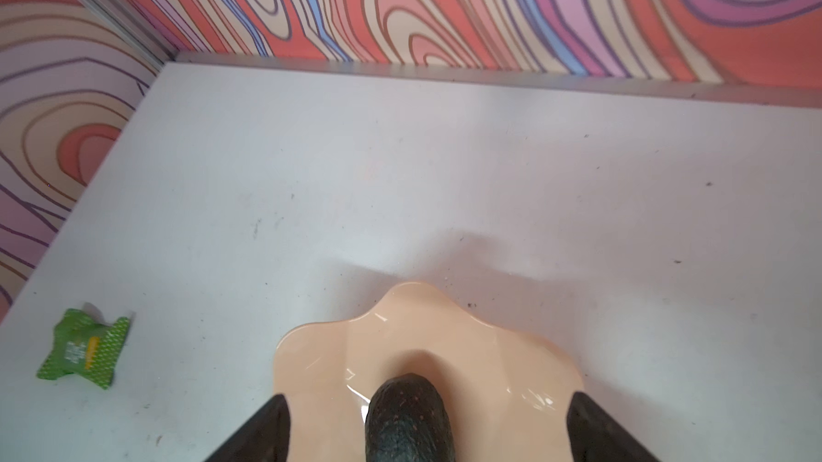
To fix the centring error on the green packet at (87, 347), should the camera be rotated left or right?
Left
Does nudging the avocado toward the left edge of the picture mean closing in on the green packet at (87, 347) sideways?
Yes
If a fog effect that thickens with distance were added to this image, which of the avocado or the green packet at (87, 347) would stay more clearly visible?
The avocado
